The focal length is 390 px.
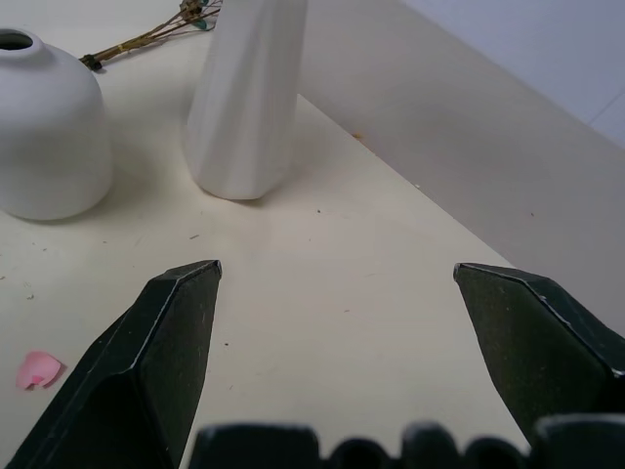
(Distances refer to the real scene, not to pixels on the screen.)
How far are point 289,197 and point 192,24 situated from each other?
25.2 centimetres

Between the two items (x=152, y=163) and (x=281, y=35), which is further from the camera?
(x=152, y=163)

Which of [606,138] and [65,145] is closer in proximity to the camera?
[65,145]

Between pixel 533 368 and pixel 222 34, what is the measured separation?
22.3cm

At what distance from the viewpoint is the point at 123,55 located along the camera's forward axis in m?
0.356

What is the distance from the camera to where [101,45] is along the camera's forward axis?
0.354m

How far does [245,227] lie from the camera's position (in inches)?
11.16

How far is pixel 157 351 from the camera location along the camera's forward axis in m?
0.064

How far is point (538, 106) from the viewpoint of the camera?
24.40 inches

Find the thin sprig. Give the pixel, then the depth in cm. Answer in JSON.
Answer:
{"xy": [156, 34], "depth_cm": 38.4}

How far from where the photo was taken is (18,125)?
0.186 m

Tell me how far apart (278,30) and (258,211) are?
129 mm

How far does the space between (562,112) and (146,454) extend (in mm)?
760

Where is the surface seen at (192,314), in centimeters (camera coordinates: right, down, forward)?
(-2.5, 1.7, 8.2)

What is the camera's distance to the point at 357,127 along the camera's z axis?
0.406 meters

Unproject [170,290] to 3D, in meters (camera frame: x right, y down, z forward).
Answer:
(-0.026, 0.011, 0.074)

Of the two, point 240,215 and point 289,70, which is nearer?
point 289,70

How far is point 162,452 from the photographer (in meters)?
0.063
